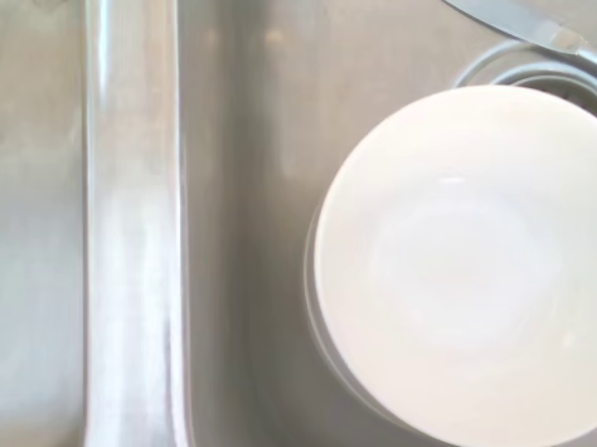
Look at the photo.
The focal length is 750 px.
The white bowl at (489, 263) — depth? 33.2 centimeters
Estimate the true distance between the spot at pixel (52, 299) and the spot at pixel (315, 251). 17.9 centimeters
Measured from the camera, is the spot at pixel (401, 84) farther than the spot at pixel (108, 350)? yes
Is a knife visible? yes
